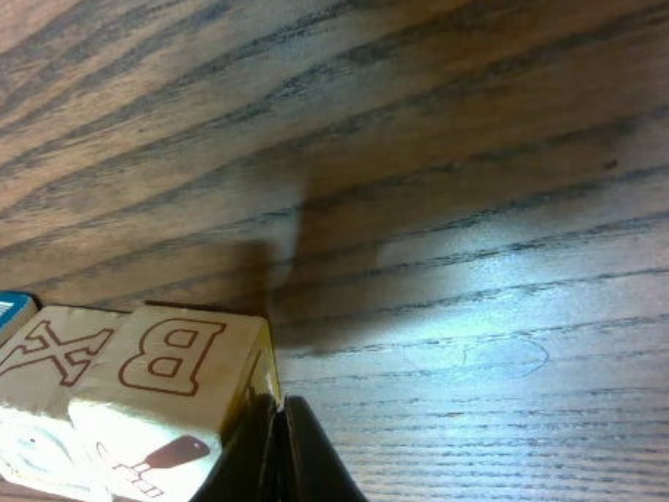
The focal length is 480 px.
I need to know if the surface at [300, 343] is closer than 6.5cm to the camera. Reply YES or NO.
NO
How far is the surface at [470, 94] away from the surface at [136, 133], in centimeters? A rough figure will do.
About 6cm.
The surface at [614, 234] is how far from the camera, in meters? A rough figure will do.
Somewhere near 0.08m.
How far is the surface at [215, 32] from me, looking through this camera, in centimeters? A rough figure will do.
Somewhere near 7cm.
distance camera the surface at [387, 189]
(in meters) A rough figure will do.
I'd say 0.08m.
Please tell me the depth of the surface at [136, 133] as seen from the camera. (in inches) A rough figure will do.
Somewhere near 3in.
